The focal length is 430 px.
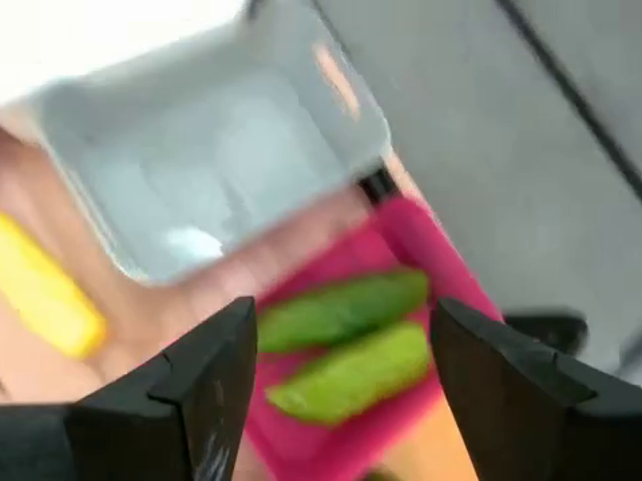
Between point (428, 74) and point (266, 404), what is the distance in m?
1.393

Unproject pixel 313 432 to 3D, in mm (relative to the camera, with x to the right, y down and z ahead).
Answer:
(-6, 138, 313)

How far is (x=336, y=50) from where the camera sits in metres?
0.303

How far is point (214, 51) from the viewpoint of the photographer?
1.022ft

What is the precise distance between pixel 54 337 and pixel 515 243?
4.564 ft

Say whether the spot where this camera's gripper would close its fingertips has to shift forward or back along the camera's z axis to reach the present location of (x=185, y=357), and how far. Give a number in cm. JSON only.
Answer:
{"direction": "back", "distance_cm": 3.8}

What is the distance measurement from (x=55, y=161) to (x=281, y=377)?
0.207 meters

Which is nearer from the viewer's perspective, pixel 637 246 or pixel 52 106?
pixel 52 106

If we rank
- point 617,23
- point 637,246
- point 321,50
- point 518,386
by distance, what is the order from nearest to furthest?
point 518,386, point 321,50, point 637,246, point 617,23

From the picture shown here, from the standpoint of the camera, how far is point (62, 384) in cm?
28.4

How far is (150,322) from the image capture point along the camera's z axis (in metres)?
0.307

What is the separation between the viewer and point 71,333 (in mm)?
258

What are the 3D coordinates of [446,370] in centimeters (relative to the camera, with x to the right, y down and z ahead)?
(2.7, 2.9, 9.7)

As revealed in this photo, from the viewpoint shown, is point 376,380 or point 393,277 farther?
point 393,277

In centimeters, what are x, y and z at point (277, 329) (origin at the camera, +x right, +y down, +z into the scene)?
(-2.9, 6.0, 29.1)

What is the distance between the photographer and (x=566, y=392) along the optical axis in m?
0.063

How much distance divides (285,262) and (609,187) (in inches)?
63.79

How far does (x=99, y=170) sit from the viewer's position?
31.7cm

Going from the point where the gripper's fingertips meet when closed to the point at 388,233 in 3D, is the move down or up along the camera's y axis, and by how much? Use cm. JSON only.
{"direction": "up", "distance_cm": 2.5}

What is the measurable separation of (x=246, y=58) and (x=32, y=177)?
0.183 meters

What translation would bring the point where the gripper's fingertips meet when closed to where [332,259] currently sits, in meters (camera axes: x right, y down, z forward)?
(0.003, -0.004, 0.240)

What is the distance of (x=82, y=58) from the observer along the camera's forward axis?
0.827ft

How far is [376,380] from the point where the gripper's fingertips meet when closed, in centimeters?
20.4

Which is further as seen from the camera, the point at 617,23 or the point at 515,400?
the point at 617,23

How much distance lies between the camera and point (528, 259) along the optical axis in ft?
4.617

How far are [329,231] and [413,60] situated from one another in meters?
1.291

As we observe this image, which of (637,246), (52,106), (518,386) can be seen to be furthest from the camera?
(637,246)
